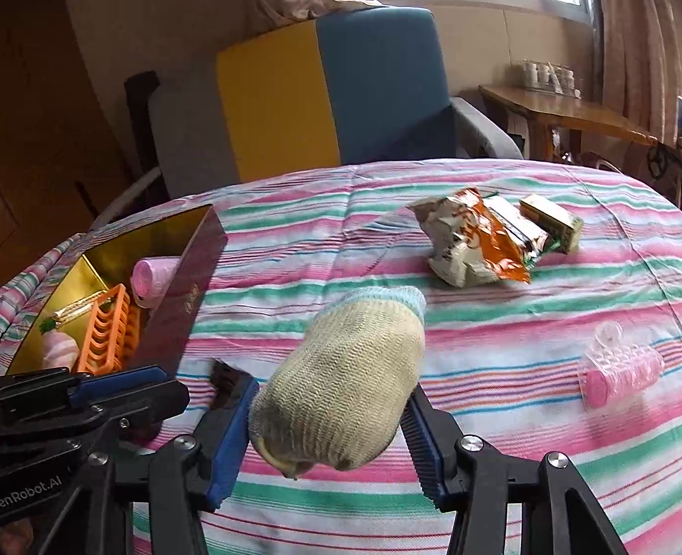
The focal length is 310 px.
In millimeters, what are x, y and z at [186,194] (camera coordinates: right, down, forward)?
(-634, -356, 1134)

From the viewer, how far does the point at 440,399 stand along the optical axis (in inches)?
6.95

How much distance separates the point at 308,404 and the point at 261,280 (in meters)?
0.24

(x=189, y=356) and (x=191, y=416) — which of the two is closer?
(x=191, y=416)

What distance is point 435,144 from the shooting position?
887 millimetres

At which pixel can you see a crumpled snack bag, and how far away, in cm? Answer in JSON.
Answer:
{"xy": [473, 245], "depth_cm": 24.1}

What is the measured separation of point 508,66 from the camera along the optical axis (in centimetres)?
90.7

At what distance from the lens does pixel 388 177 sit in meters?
0.42

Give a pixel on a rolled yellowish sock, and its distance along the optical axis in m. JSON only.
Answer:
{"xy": [348, 380], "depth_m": 0.084}

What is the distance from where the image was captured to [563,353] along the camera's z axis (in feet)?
0.58

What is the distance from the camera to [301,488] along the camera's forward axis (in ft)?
0.48

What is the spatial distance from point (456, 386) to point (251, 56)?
111.1 cm

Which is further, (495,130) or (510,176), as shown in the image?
(495,130)

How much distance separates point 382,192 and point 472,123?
43.3 cm

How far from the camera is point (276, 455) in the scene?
0.09m

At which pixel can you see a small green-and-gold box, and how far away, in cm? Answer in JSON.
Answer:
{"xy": [553, 222], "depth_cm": 25.3}

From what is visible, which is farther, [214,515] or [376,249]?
[376,249]

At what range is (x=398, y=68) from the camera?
0.78m

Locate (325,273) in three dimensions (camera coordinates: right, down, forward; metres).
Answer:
(-0.014, -0.003, 0.294)

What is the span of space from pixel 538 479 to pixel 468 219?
8.41 inches

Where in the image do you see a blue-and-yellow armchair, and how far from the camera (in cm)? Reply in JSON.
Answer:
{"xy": [328, 94], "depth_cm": 85.7}
